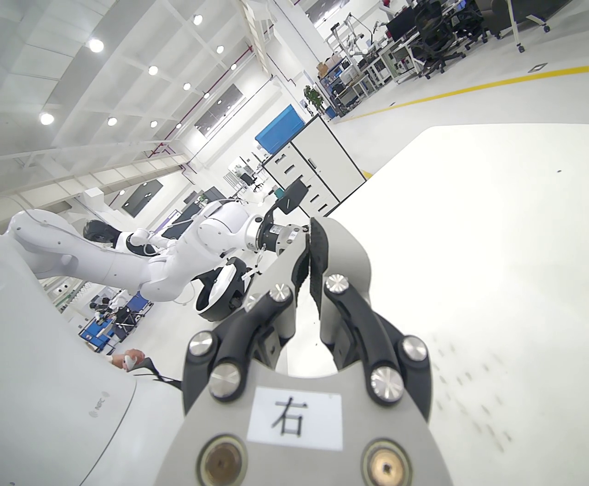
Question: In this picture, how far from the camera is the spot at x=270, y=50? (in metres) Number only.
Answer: 5.50

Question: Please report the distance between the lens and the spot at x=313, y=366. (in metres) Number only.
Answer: 0.34

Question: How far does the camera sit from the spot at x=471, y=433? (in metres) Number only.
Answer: 0.16

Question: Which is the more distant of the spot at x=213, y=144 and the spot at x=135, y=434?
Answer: spot at x=213, y=144

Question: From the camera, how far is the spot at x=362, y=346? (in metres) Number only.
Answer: 0.07

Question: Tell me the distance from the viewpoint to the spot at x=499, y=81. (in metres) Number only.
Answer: 1.94

